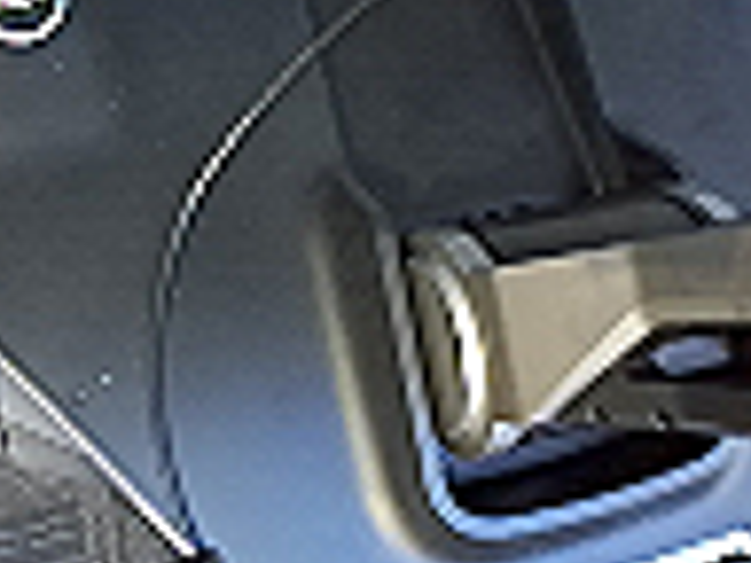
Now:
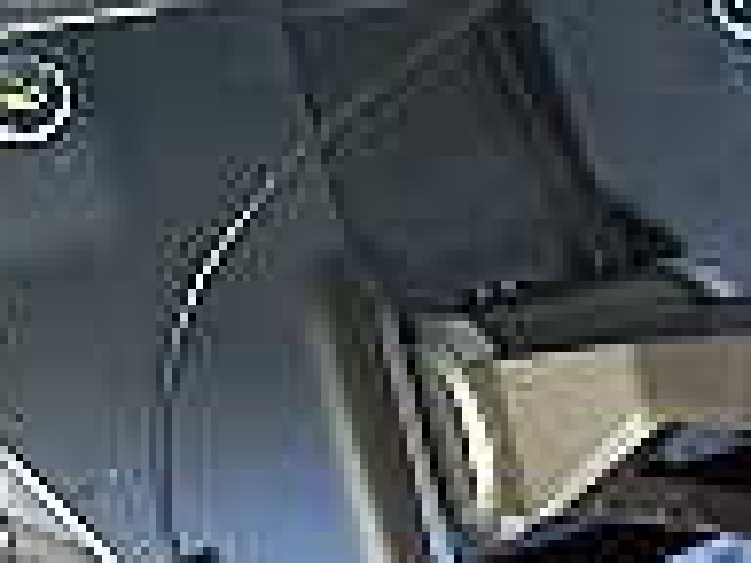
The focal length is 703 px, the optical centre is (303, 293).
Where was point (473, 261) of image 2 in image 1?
[473, 183]
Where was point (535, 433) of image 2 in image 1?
[530, 338]
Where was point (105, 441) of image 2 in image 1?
[99, 348]
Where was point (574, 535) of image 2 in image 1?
[564, 457]
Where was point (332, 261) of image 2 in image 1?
[331, 175]
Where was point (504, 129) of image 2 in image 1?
[509, 52]
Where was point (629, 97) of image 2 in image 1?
[638, 23]
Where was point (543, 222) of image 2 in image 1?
[545, 148]
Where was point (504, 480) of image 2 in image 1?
[495, 387]
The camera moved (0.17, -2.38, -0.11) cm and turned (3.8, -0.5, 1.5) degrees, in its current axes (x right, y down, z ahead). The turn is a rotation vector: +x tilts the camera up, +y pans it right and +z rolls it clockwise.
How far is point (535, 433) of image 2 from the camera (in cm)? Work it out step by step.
Same point in image 1: (530, 338)
Lens distortion: small
Corrected for the turn = (530, 338) rotated by (-3.8, 0.5, -1.5) degrees = (540, 379)
Disparity in y = 379 - 433 = -54 px
Pixels from centre = 379 - 293 = 86 px
Depth = (focal length · move down - pixels from centre · move ahead) / disparity = (703 · (-2.38) - 86 · (-0.11)) / (-54) = (-1673.14 - (-9.46)) / (-54) = -1663.68 / (-54) = 30.8 cm
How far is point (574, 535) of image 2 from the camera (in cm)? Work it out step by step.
Same point in image 1: (564, 457)
Lens distortion: small
Corrected for the turn = (564, 457) rotated by (-3.8, 0.5, -1.5) degrees = (581, 500)
Disparity in y = 500 - 535 = -35 px
Pixels from centre = 500 - 293 = 207 px
Depth = (focal length · move down - pixels from centre · move ahead) / disparity = (703 · (-2.38) - 207 · (-0.11)) / (-35) = (-1673.14 - (-22.77)) / (-35) = -1650.37 / (-35) = 47.2 cm
